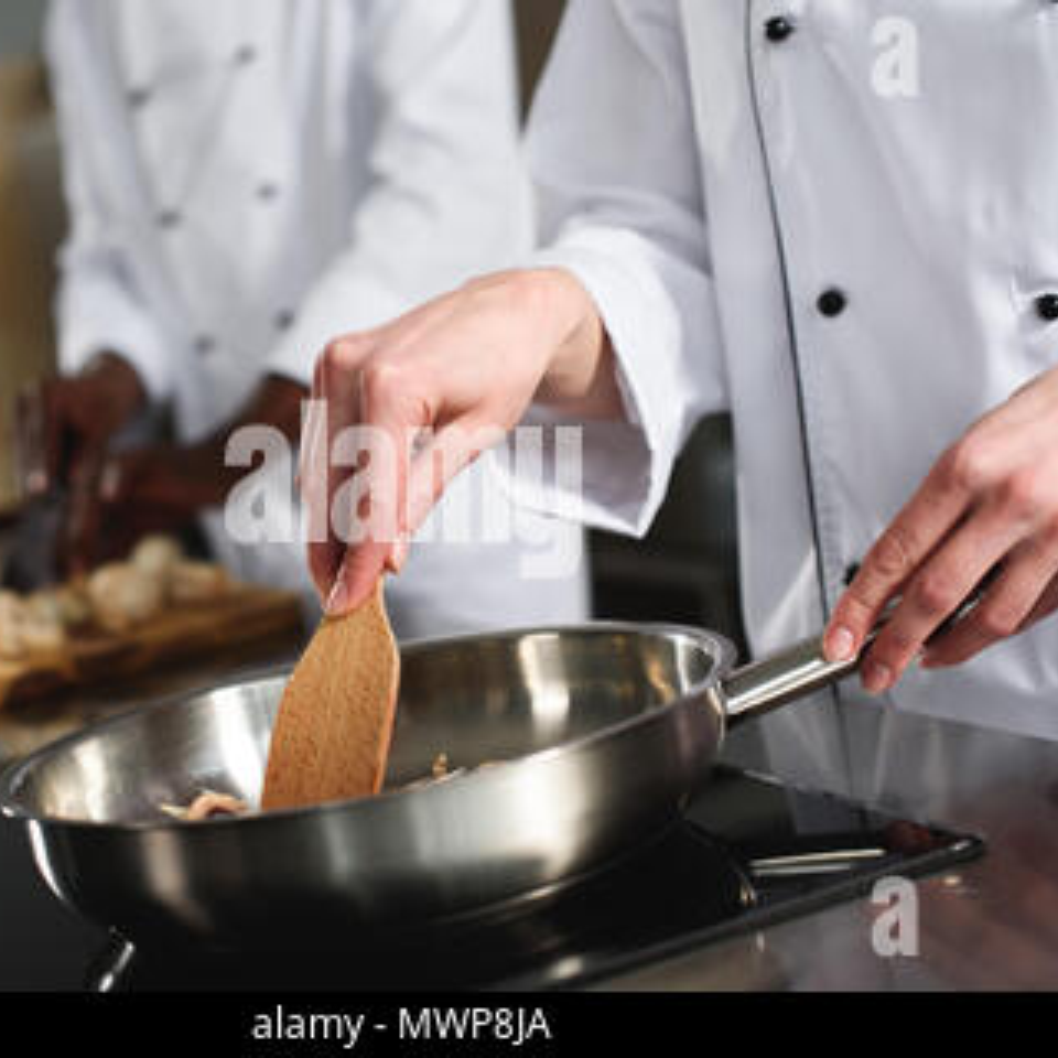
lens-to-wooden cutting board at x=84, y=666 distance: 5 feet
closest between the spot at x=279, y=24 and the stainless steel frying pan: The stainless steel frying pan
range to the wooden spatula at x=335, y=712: 3 feet
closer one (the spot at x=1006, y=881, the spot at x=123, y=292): The spot at x=1006, y=881
